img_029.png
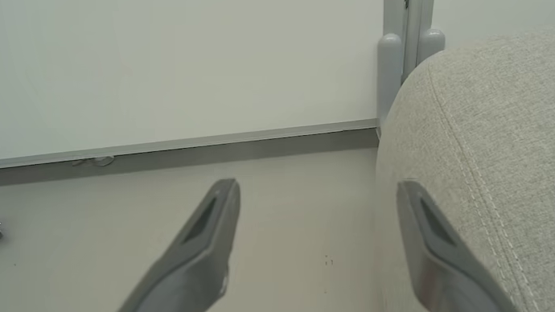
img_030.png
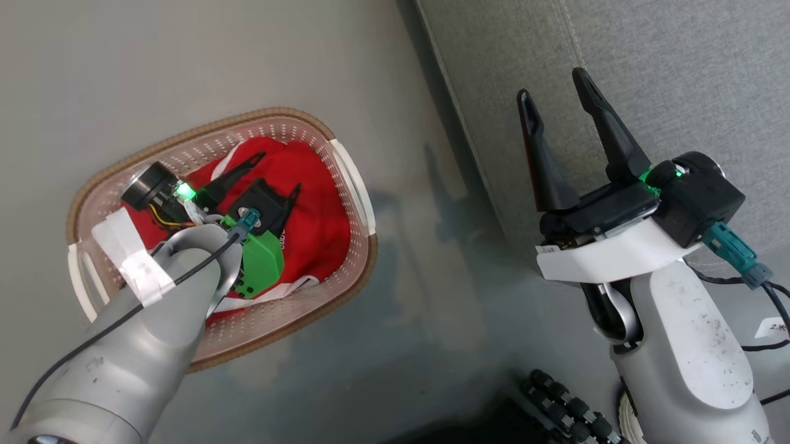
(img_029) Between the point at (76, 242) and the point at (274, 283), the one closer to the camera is the point at (274, 283).
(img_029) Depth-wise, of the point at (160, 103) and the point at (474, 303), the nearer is the point at (474, 303).
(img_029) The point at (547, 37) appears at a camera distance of 30 centimetres.
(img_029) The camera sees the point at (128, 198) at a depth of 76 centimetres.
